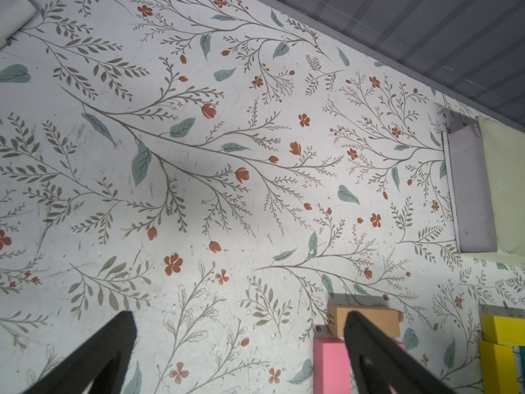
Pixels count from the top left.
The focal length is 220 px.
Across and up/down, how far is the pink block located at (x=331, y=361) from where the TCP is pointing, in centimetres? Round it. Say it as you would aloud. Eight centimetres right, then twelve centimetres down.
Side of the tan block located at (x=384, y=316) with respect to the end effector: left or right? Right.
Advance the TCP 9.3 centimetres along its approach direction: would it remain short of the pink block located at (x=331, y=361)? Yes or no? No.
